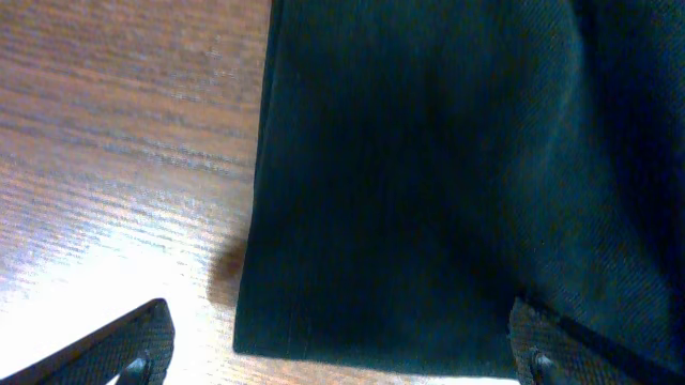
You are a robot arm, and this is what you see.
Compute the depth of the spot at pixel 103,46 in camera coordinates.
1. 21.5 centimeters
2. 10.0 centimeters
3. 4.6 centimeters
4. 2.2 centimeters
2.
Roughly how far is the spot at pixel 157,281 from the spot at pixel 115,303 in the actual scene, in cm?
1.7 centimeters
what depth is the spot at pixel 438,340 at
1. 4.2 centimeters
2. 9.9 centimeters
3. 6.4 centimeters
2.
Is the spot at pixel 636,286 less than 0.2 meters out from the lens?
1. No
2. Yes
2.
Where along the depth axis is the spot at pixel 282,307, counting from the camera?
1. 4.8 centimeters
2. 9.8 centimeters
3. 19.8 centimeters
2.
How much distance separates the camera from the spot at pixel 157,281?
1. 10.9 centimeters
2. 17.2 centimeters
1.
